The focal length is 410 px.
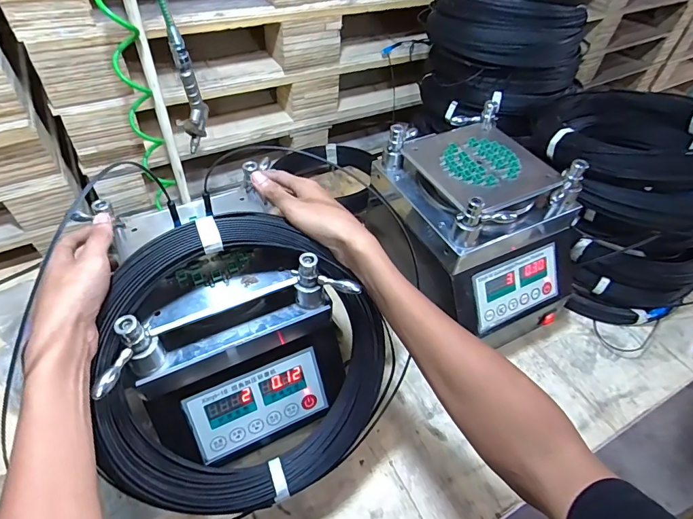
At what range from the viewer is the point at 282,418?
48.4 centimetres

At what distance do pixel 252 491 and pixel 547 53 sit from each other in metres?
0.88

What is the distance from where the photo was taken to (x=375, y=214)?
27.84 inches

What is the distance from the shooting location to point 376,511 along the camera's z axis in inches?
21.08

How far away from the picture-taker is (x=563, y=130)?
676mm

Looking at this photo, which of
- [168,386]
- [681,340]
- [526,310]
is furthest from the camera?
[681,340]

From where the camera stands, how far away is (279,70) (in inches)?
34.90

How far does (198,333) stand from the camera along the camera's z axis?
426 mm

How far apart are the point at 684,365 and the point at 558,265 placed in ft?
1.02

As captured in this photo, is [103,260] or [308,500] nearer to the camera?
[103,260]

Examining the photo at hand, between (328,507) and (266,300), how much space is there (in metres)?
0.30

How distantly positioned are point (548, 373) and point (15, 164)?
3.411 ft

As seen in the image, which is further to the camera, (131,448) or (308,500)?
(308,500)

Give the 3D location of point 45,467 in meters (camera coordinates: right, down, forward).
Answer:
(-0.200, 0.138, 0.267)

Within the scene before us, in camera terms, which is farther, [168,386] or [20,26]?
[20,26]

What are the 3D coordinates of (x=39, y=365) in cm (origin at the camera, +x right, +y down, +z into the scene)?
(-22.1, 7.6, 28.9)

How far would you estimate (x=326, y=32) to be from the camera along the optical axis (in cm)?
87.4

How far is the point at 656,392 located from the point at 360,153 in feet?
2.39

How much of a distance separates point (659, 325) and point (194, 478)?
0.79 meters

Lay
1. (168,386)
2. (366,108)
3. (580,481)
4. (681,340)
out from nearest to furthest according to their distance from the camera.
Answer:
(580,481)
(168,386)
(681,340)
(366,108)

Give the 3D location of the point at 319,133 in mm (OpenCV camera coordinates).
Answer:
(-70, -318, 1033)

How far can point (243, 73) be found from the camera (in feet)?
2.84

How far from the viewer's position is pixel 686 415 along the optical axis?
1.47m
